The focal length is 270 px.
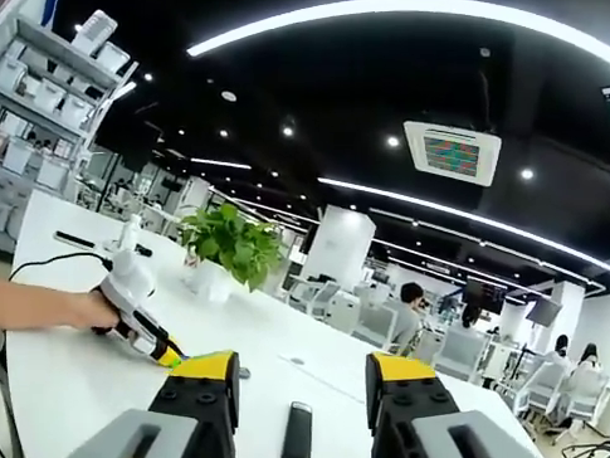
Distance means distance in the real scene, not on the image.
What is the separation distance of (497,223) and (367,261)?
8.985 feet

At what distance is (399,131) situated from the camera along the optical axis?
3.03 meters

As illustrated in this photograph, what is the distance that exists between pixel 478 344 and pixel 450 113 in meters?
2.38

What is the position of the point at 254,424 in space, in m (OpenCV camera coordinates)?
(-0.068, 0.270, 0.288)

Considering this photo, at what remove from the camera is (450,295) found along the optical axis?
15.470 ft

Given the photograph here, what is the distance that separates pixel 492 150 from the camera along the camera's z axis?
194.2cm

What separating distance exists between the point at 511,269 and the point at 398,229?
10.296 feet

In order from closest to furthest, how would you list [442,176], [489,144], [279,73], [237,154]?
[489,144] → [279,73] → [442,176] → [237,154]

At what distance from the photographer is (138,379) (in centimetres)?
26.7

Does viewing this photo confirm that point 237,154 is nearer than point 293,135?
No

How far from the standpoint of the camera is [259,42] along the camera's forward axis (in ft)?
7.68

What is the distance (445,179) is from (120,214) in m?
6.76

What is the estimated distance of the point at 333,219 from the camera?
5.27 metres

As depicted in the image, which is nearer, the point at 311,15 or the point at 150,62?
the point at 311,15

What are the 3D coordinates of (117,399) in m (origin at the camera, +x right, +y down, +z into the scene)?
(-0.220, 0.200, 0.204)

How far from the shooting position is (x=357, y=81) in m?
2.51

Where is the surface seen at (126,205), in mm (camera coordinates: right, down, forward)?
(-4265, -594, 5285)

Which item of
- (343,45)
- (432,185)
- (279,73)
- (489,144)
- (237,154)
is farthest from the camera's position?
(237,154)

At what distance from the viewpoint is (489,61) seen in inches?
58.44

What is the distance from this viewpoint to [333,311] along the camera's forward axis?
11.223ft

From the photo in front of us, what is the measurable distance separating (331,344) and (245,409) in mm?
615

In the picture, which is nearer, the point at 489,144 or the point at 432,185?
the point at 489,144

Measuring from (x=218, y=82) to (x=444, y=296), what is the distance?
567.1 cm
